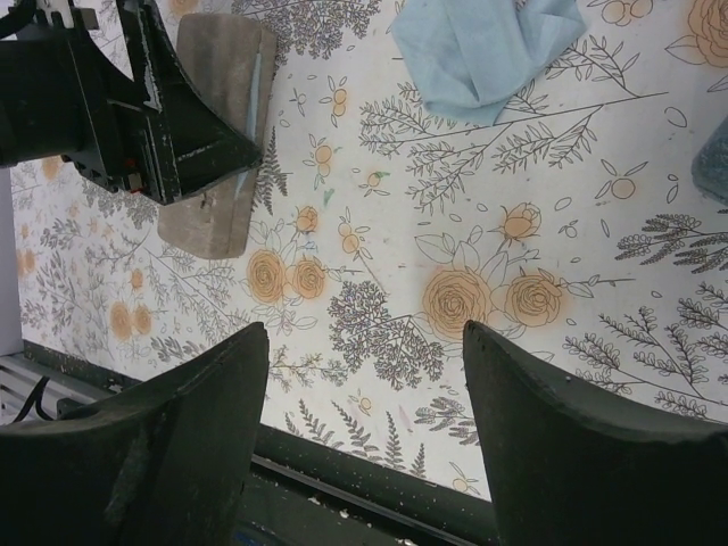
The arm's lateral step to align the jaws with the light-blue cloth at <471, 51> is 53 mm right.
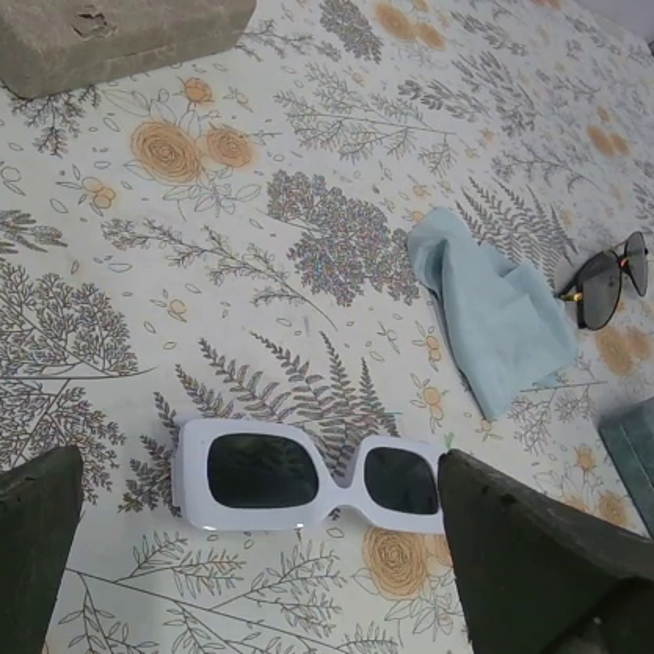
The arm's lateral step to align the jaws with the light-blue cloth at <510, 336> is 160 mm right.
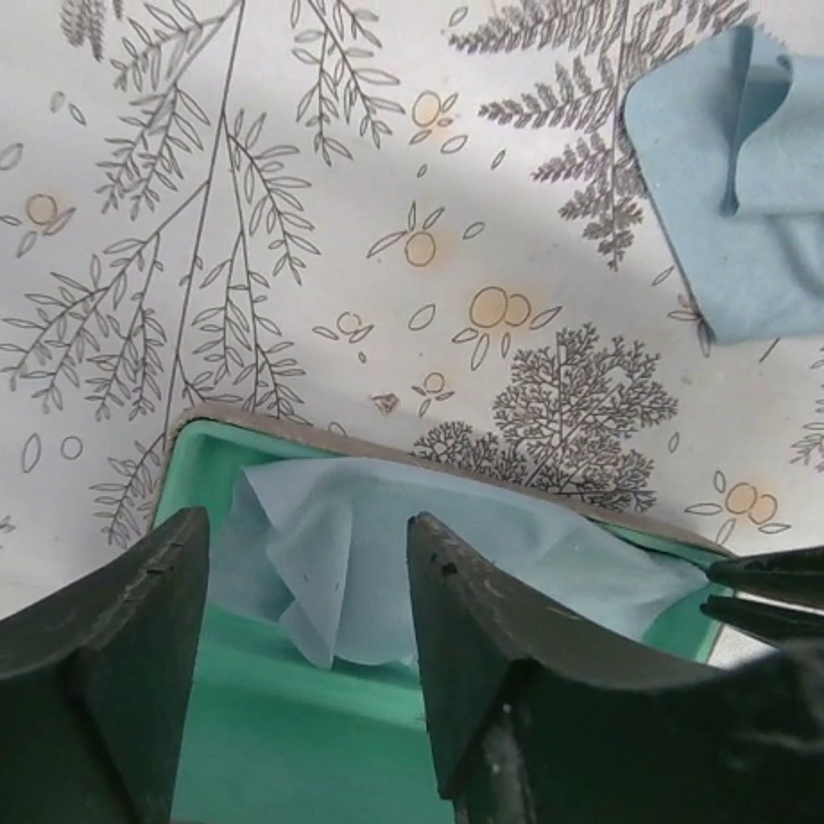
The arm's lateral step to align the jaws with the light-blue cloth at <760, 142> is 113 mm right.
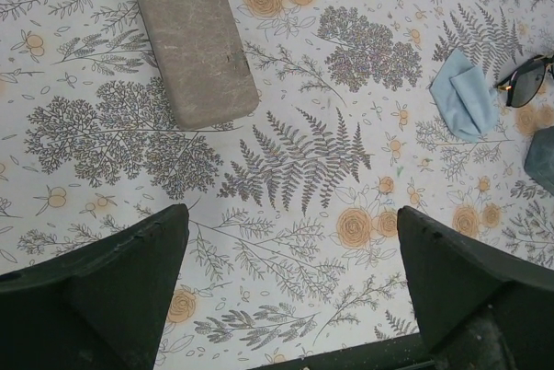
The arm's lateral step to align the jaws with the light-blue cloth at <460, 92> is 191 mm right.
